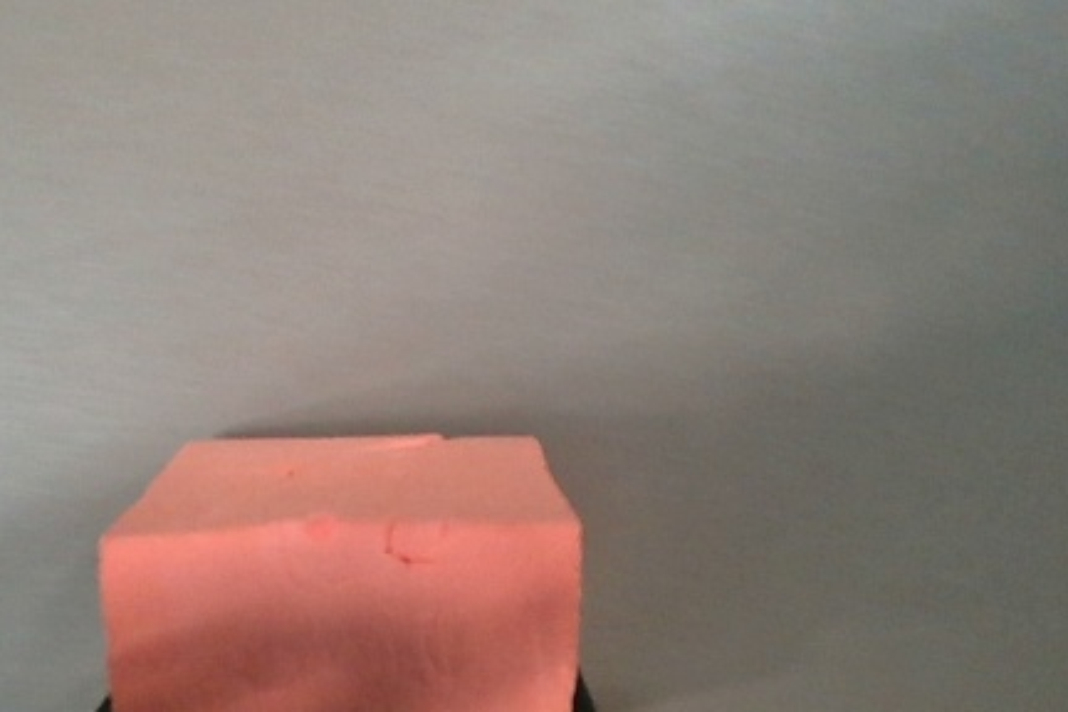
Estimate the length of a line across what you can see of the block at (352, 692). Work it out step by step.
True size ≈ 5.7 cm
Edge pixels: (112, 692), (572, 692)
Apparent size = 572 - 112 = 460 px
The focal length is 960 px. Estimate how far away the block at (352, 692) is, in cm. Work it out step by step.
Distance from the camera = focal length · true size / apparent size = 960 · 5.7 / 460 = 11.9 cm
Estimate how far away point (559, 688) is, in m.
0.119
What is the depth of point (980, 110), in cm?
16.5
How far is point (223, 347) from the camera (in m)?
0.175
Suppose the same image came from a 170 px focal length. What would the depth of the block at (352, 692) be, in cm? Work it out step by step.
Distance from the camera = focal length · true size / apparent size = 170 · 5.7 / 460 = 2.1 cm
